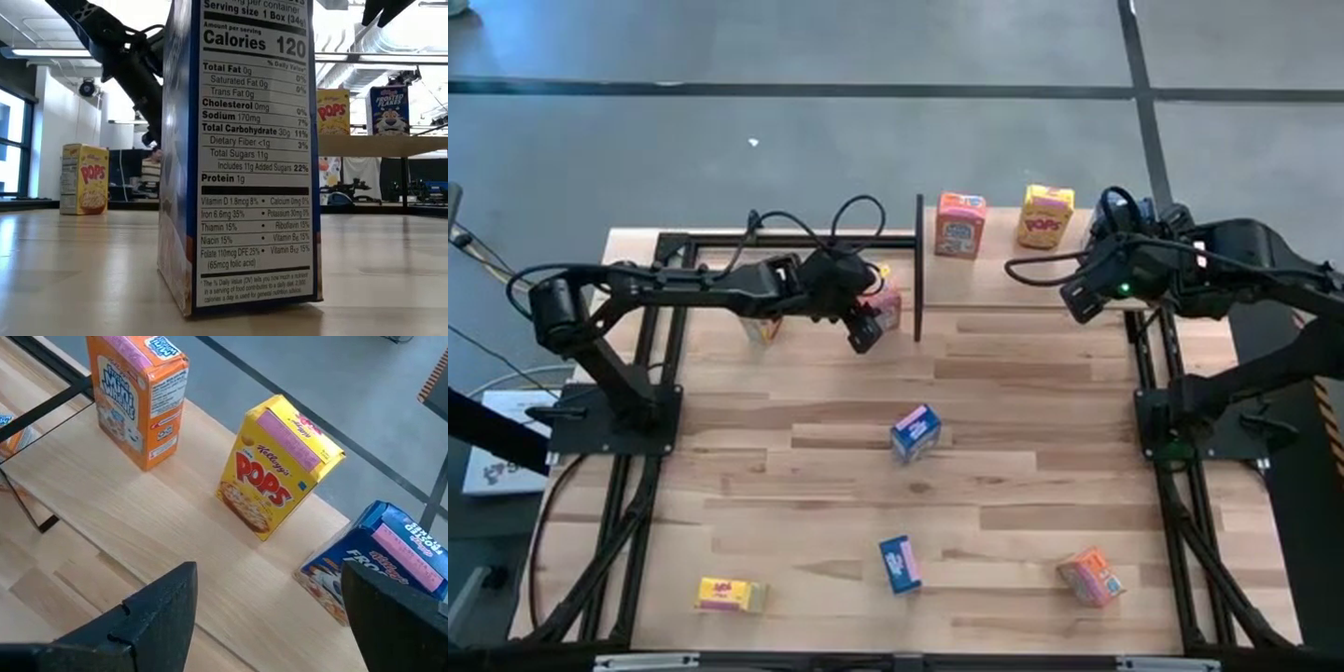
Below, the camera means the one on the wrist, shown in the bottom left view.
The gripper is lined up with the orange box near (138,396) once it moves 92 mm to the left and 55 mm up.
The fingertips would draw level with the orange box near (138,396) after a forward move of 174 mm.
